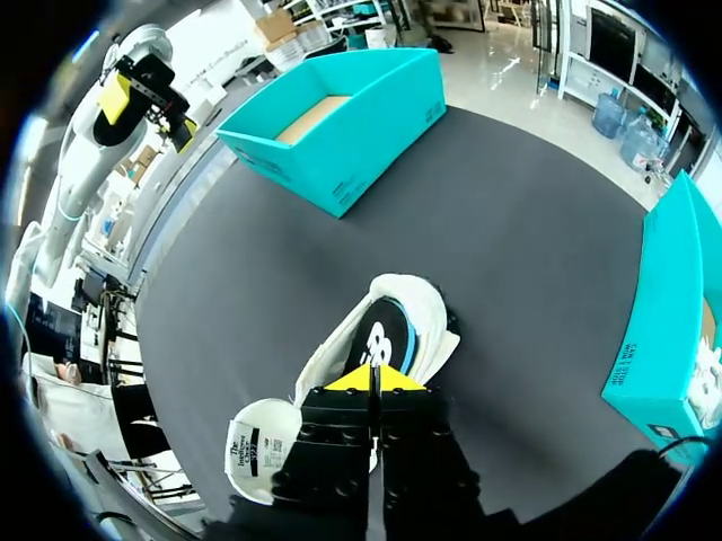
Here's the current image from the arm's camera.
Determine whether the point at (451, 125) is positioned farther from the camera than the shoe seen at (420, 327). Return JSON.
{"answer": true}
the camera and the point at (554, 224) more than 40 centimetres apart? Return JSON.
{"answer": false}
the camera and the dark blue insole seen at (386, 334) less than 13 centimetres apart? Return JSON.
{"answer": false}
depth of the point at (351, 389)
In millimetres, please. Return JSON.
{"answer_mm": 89}
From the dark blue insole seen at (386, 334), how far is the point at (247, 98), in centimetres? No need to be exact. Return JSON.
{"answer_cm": 142}
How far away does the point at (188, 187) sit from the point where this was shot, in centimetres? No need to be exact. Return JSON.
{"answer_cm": 73}
